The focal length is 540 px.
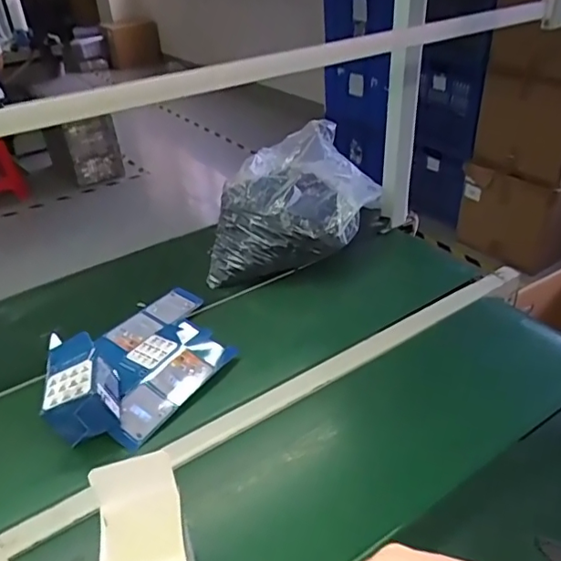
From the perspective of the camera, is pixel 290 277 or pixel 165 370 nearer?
pixel 165 370

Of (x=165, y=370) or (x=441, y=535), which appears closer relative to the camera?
(x=441, y=535)

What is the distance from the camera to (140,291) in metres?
1.00

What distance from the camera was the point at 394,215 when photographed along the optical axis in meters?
1.19

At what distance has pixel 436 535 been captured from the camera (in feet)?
2.06

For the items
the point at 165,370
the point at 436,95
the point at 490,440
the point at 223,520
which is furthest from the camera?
the point at 436,95

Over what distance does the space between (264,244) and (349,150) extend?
1723 millimetres

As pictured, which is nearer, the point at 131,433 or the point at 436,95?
the point at 131,433

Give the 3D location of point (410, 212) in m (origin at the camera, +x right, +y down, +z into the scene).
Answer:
(0.292, -0.152, 1.209)

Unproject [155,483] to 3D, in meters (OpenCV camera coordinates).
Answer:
(-0.132, 0.214, 0.566)

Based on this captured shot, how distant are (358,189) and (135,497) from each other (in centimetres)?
75.4

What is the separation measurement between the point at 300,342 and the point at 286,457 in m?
0.27

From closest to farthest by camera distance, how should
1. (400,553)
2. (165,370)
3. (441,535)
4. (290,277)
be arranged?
1. (400,553)
2. (441,535)
3. (165,370)
4. (290,277)

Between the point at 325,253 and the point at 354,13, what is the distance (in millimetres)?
1533

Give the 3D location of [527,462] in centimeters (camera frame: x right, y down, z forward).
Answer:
(31.8, 23.4, 69.0)

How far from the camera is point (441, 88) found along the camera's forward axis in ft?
6.93

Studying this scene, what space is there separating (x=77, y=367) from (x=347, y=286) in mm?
565

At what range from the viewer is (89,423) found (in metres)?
0.74

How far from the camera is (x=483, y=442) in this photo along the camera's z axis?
931 millimetres

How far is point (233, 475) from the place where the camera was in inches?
29.45

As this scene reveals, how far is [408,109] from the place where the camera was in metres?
1.00

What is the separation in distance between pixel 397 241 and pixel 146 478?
0.80m

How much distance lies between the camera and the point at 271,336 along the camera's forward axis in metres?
1.01
